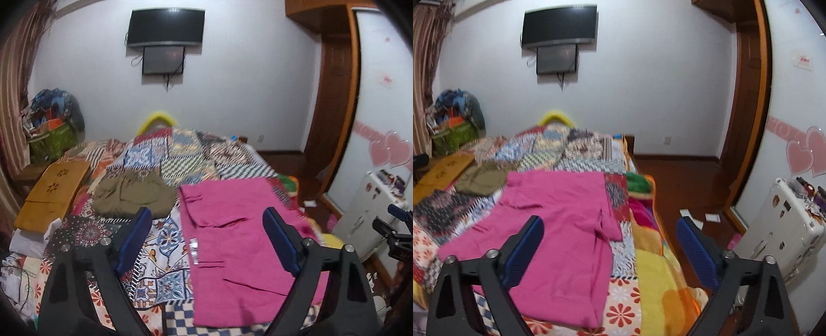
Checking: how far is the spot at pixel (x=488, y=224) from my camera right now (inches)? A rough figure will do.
11 inches
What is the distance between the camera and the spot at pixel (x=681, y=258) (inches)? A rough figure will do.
34 inches
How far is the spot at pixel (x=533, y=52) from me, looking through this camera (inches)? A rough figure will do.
48 inches
